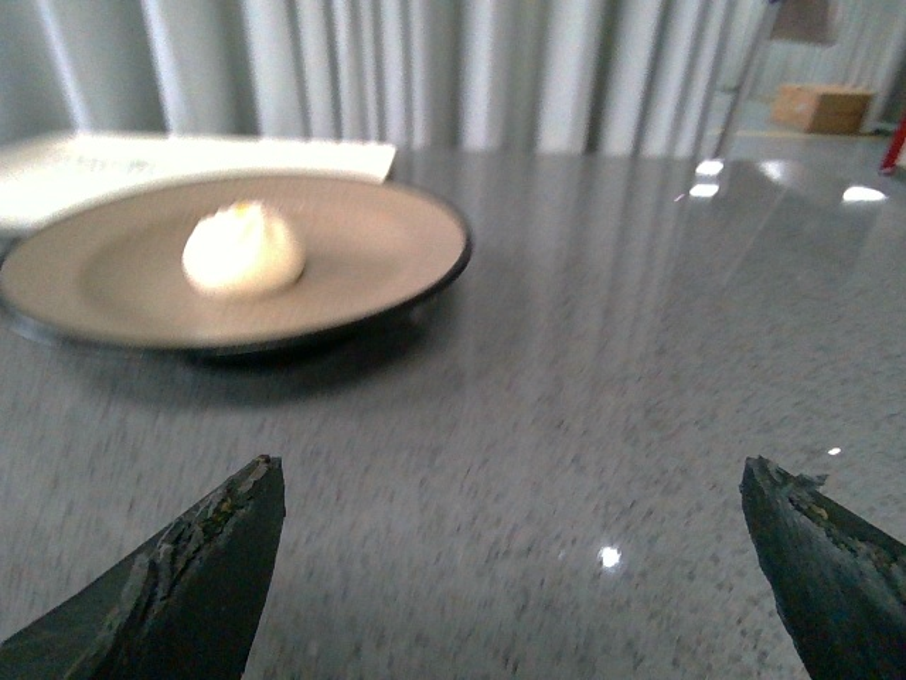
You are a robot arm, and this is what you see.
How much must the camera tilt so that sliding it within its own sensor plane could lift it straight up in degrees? roughly 31°
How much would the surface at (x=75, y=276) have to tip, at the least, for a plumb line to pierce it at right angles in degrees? roughly 36°
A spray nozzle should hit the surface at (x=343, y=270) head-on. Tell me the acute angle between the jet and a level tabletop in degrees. roughly 86°
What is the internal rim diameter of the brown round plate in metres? roughly 0.201 meters
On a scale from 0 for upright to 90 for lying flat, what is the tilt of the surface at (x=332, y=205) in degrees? roughly 56°
